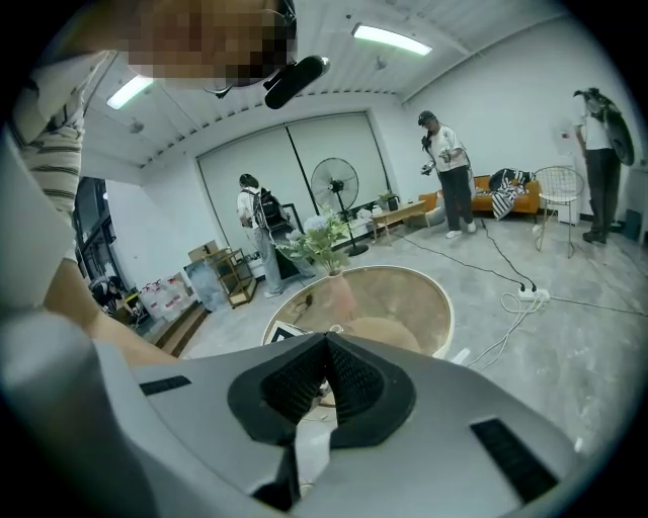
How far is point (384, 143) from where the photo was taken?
2514 millimetres

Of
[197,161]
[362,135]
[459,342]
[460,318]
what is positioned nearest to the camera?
[459,342]

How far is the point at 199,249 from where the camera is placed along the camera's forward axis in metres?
2.058

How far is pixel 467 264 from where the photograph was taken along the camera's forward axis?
41.14 inches

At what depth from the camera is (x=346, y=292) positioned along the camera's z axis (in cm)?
46.0

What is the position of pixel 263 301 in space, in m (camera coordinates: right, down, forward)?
(-0.759, 0.543, 1.725)

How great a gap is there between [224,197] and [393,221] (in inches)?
108.01

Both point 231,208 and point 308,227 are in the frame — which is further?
point 231,208

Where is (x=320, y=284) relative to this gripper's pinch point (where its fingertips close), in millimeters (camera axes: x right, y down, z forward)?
(-23, 83, 629)

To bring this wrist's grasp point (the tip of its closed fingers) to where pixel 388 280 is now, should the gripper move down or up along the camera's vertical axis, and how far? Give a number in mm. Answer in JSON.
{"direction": "down", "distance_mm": 49}

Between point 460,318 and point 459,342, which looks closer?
point 459,342

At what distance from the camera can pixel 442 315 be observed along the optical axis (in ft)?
1.161

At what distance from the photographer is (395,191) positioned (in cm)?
289.0

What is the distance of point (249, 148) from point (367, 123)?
240.0 cm

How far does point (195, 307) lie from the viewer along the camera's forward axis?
2002 mm

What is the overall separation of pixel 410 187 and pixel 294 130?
2551 mm

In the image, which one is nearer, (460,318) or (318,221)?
(318,221)

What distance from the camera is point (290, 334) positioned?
0.185 m

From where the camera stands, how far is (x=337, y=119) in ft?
7.854

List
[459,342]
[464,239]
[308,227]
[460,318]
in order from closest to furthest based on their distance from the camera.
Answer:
[308,227] < [459,342] < [460,318] < [464,239]

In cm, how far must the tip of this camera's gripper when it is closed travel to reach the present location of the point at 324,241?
34.0

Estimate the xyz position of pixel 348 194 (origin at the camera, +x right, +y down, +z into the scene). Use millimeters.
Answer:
(308, -869, 2021)

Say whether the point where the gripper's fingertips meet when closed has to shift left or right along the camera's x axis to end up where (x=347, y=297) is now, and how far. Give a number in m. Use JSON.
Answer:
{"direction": "right", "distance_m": 0.073}

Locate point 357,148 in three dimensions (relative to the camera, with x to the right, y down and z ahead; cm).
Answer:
(62.2, -217.1, 262.8)

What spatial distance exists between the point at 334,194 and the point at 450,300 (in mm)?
2024

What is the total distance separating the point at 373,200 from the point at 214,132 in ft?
10.470

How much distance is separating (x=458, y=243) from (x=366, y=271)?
1.519m
